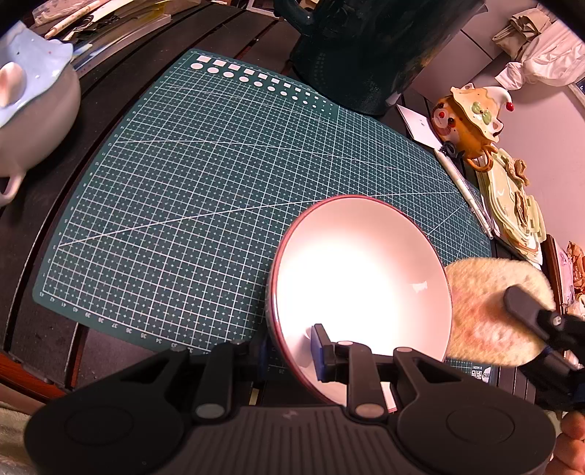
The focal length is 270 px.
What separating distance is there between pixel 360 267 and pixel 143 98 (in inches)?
9.37

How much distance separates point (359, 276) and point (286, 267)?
4.9cm

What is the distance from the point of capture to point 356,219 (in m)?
0.153

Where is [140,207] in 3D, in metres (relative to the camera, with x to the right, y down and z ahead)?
(-0.104, -0.041, 0.164)

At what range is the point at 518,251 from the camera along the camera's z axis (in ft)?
1.100

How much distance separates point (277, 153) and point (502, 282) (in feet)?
0.651

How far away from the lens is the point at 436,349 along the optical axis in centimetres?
14.4

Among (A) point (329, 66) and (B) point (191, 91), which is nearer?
(B) point (191, 91)

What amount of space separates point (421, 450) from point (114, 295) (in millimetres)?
173

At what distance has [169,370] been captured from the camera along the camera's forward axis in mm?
75

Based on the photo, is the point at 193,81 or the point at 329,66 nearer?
the point at 193,81

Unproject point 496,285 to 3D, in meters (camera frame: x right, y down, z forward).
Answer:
(0.124, 0.011, 0.129)

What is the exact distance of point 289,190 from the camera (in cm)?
21.2

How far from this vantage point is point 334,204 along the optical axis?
142 millimetres

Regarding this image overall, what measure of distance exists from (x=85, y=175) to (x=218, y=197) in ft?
0.359

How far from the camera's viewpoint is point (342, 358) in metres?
0.103

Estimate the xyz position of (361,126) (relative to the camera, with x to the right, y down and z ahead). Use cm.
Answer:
(8.1, -16.2, 27.6)

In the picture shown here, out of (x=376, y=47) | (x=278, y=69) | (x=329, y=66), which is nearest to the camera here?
(x=376, y=47)

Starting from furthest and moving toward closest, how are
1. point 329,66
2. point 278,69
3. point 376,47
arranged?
point 278,69 → point 329,66 → point 376,47

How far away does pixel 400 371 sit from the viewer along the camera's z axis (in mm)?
83

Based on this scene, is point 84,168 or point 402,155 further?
point 402,155

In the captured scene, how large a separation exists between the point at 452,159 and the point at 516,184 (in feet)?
0.682

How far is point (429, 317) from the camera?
15.4 centimetres
